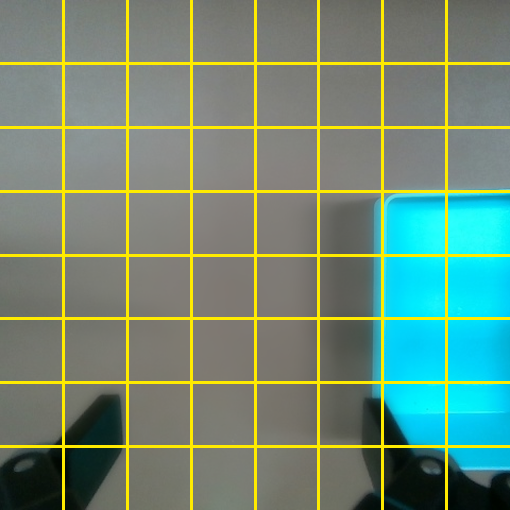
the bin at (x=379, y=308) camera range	47cm
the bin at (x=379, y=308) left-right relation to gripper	Right
